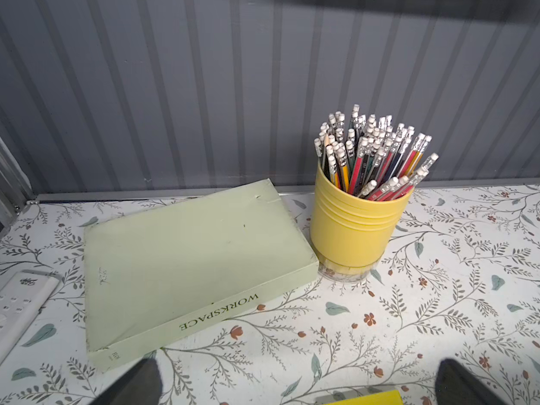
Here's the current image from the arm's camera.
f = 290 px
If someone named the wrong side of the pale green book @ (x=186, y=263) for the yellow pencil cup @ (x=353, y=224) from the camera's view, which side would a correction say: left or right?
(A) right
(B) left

A

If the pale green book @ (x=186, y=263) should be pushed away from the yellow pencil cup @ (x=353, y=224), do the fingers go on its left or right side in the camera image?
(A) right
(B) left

A

